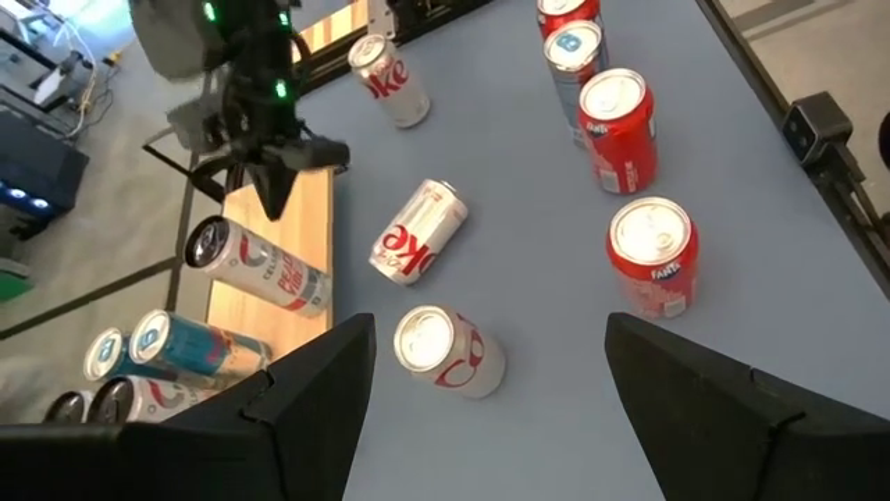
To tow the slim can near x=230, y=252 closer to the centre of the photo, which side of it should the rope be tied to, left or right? Right
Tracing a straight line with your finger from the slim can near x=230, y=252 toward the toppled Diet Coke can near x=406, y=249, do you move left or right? Right
